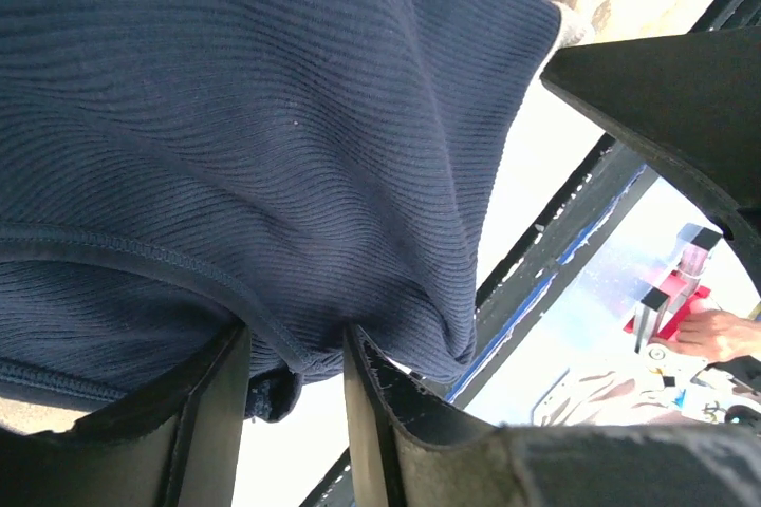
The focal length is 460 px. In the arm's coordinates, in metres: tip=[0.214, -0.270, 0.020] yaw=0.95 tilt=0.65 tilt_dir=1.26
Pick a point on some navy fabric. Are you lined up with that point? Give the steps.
Navy fabric: pixel (162, 169)
Where the gripper would land, going straight down: (296, 330)
Gap right in the picture ≈ -0.030 m
Gap up in the picture ≈ 0.065 m
Picture right, in the arm's axes = (cos(yaw), sin(yaw)) = (cos(0.95), sin(0.95)) = (0.582, 0.813)
Picture up, in the arm's axes = (-sin(yaw), cos(yaw)) = (-0.813, 0.582)
Move = gap right * picture right + gap up * picture up = -0.030 * (0.582, 0.813) + 0.065 * (-0.813, 0.582) = (-0.070, 0.013) m
Target = tip + move = (0.214, -0.270) + (-0.070, 0.013) = (0.144, -0.257) m
Distance to move = sqrt((-0.070)^2 + 0.013^2) = 0.071 m
Lined up (within 0.02 m)? 0.071 >= 0.02, so no
